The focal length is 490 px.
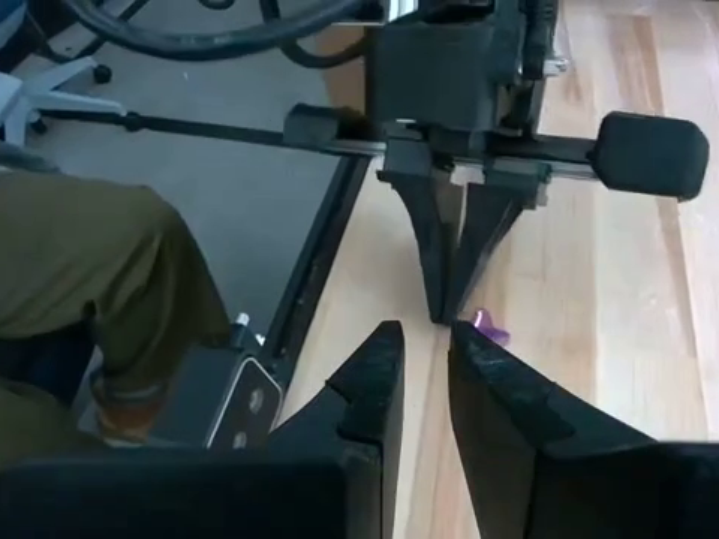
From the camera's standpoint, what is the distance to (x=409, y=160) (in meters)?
0.216

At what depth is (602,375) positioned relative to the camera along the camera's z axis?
22.0 centimetres

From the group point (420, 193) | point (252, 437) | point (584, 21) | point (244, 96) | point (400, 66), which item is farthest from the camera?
point (244, 96)

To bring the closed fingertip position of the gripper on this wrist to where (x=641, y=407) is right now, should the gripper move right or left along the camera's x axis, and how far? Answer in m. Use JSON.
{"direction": "right", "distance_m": 0.109}

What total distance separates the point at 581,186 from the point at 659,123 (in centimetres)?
12.5

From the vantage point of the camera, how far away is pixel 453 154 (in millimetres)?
213

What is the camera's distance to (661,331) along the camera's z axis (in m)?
0.228

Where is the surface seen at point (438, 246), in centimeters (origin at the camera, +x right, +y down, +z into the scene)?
(3.7, -1.1, 22.8)

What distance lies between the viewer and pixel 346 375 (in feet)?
0.259

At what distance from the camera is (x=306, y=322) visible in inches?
10.07

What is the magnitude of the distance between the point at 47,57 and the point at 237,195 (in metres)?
1.299

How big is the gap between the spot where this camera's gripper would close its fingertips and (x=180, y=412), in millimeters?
111

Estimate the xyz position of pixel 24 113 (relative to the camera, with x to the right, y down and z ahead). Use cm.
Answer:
(-116.4, -54.6, 175.2)

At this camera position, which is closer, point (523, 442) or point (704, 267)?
point (523, 442)

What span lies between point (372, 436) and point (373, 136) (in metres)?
0.194

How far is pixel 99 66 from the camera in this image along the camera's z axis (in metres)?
2.030

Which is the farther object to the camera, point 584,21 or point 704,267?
point 584,21

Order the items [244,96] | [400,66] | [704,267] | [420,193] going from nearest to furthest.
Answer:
[400,66] → [420,193] → [704,267] → [244,96]

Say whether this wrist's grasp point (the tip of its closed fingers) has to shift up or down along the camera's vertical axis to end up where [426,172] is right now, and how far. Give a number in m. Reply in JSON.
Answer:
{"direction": "up", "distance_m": 0.060}

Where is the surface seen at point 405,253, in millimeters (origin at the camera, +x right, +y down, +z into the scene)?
(26, -9, 274)

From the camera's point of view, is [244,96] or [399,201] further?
[244,96]

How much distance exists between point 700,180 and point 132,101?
82.61 inches

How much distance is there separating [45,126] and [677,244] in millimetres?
2153

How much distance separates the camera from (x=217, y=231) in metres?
1.454

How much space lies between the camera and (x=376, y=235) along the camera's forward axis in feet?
0.934

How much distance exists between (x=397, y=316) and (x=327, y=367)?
4.4 centimetres

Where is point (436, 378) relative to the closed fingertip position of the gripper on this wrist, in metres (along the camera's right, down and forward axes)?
(0.020, 0.033, 0.121)
